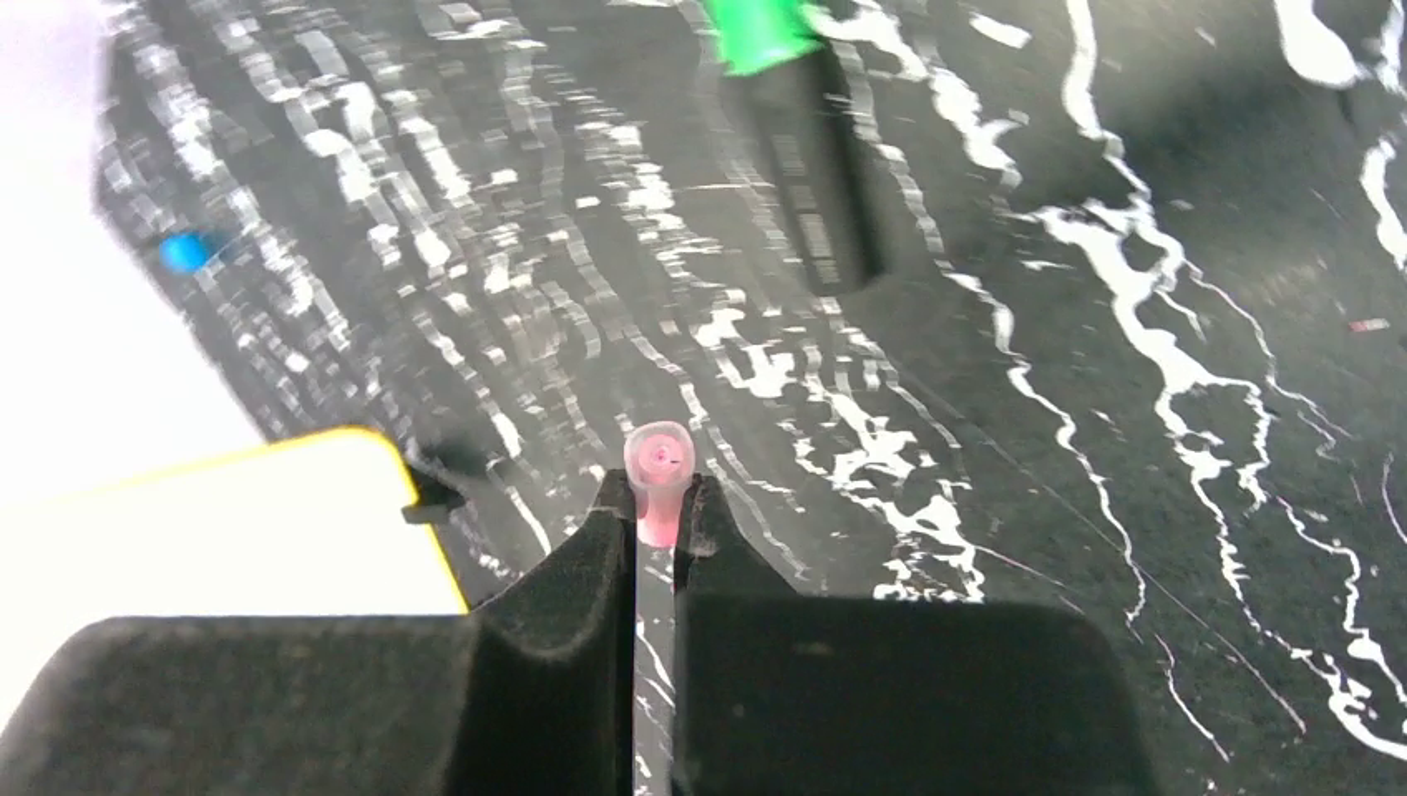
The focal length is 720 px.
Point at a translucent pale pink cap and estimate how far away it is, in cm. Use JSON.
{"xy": [657, 443], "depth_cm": 14.1}
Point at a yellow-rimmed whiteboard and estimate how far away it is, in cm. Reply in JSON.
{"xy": [266, 531], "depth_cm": 43.6}
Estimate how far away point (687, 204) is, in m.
0.267
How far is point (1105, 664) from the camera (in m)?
0.033
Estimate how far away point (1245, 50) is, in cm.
15.8
